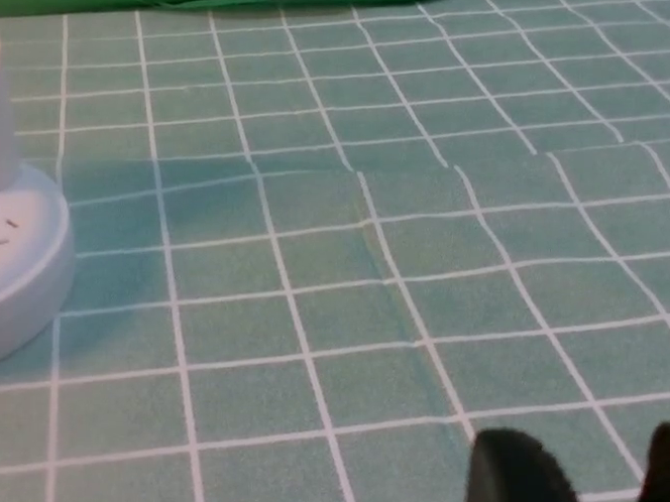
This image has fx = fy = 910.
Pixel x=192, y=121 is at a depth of 49 centimeters.
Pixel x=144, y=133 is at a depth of 48 centimeters.
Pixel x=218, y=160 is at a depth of 46 centimeters.
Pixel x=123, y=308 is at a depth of 37 centimeters.
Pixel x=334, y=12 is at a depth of 62 centimeters.
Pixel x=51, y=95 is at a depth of 51 centimeters.
